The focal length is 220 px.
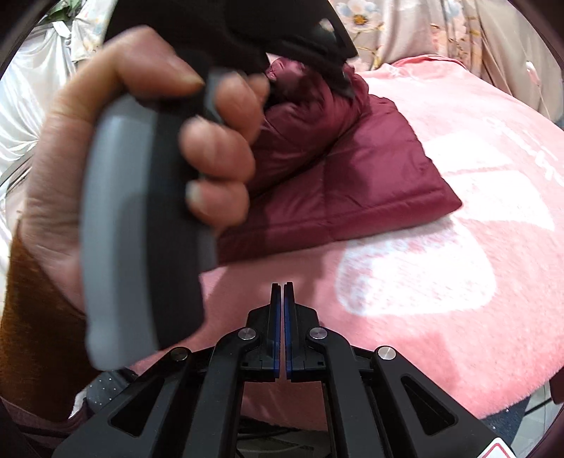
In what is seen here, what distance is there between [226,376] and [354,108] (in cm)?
22.0

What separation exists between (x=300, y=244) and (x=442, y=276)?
0.112 m

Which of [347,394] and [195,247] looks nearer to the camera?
[347,394]

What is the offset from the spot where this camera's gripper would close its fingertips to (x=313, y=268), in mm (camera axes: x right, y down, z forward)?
(22, -12, 34)

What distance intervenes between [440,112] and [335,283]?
360 millimetres

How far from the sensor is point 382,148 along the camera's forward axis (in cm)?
16.2

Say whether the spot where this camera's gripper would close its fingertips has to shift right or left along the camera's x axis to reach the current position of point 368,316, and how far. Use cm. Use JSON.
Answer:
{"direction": "right", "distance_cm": 5.1}

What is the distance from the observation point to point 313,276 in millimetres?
159

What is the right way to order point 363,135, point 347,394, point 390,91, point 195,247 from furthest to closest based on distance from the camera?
point 390,91, point 363,135, point 195,247, point 347,394

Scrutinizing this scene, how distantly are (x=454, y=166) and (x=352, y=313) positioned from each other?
0.187 meters

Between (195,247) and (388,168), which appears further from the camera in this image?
(388,168)

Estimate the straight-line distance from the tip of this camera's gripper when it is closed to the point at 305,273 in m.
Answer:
0.039

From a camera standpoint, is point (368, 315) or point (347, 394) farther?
point (368, 315)

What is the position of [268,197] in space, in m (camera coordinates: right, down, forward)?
(-0.013, -0.034, 0.189)

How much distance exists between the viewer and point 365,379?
62 millimetres

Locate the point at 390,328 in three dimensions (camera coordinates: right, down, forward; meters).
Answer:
(0.063, 0.055, 0.109)

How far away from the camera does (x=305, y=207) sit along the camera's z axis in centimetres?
17.0

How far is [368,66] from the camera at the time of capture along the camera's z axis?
60.6 cm

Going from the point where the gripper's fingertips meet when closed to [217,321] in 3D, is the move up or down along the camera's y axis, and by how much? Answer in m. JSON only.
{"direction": "down", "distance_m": 0.034}

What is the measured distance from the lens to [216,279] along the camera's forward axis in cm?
20.0

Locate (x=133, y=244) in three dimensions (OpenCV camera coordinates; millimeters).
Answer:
(-41, 2, 49)

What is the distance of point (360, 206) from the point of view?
0.148 metres

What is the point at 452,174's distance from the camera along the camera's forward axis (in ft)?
0.535

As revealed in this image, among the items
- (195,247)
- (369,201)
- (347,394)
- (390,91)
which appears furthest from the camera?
(390,91)

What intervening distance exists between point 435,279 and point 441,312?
2.3cm

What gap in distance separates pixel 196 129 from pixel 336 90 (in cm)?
14.3

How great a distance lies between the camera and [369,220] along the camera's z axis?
14.7cm
